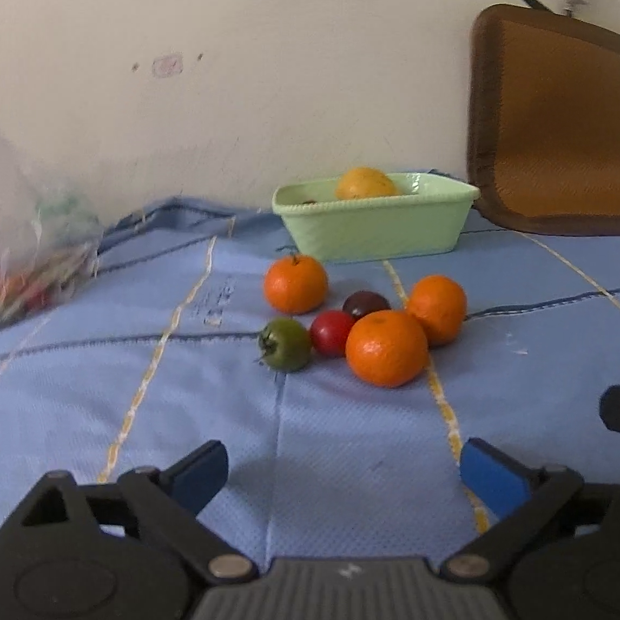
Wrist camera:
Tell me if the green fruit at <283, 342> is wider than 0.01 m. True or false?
True
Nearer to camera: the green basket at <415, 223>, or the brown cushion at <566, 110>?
The green basket
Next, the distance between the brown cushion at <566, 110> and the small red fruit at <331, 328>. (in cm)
45.6 cm
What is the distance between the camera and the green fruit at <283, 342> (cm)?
19.6 cm
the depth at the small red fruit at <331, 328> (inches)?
8.0 in
